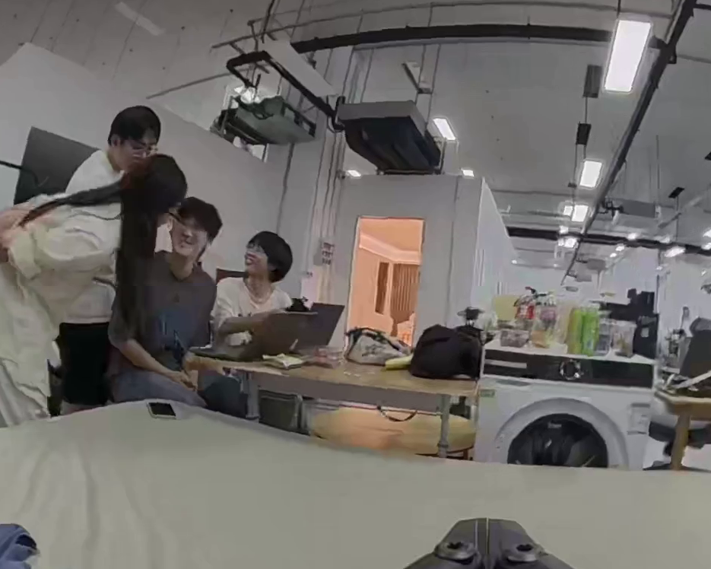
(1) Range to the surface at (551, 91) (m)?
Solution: 6.63 meters
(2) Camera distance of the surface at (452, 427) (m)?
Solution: 1.40 meters
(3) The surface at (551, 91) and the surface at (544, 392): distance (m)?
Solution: 7.12 meters
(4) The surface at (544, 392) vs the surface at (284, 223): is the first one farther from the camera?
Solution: no
